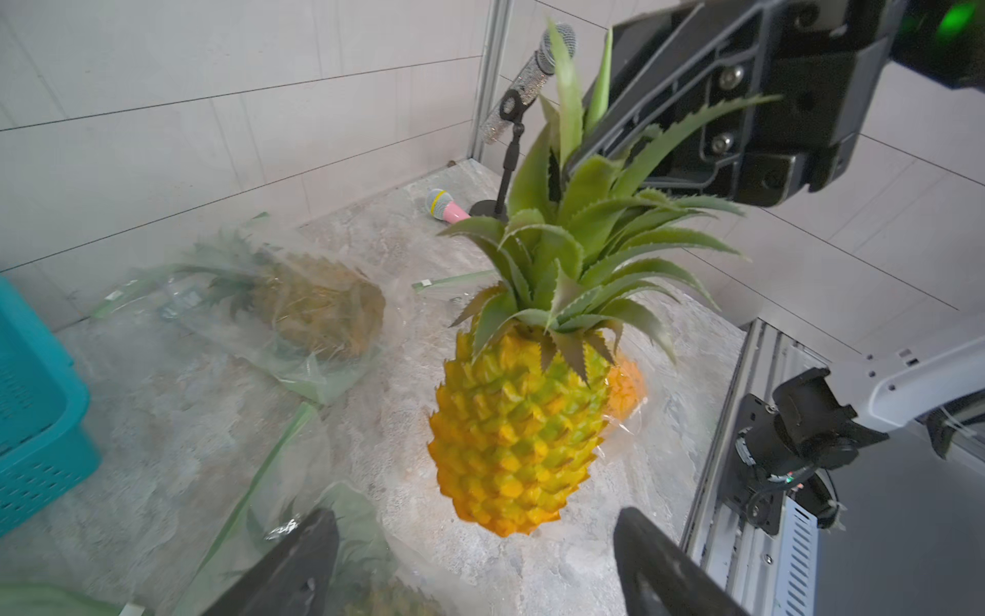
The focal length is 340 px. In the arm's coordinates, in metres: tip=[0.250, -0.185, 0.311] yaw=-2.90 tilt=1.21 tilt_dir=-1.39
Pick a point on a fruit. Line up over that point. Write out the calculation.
Fruit: pixel (523, 427)
Where the gripper would land: (423, 613)
Gap right in the picture ≈ 0.029 m
Gap up in the picture ≈ 0.050 m
Picture right, in the arm's axes = (cos(yaw), sin(yaw)) = (cos(-2.90), sin(-2.90)) = (-0.971, -0.239)
Picture up, in the arm's axes = (-sin(yaw), cos(yaw)) = (0.239, -0.971)
Move = gap right × picture right + gap up × picture up = 0.029 × (-0.971, -0.239) + 0.050 × (0.239, -0.971) = (-0.016, -0.055) m
New position = tip + move = (0.250, -0.185) + (-0.016, -0.055) = (0.234, -0.240) m
Distance to move = √((-0.016)² + (-0.055)²) = 0.057 m
Lined up to begin with (within 0.02 m)? 0.057 ≥ 0.02, so no
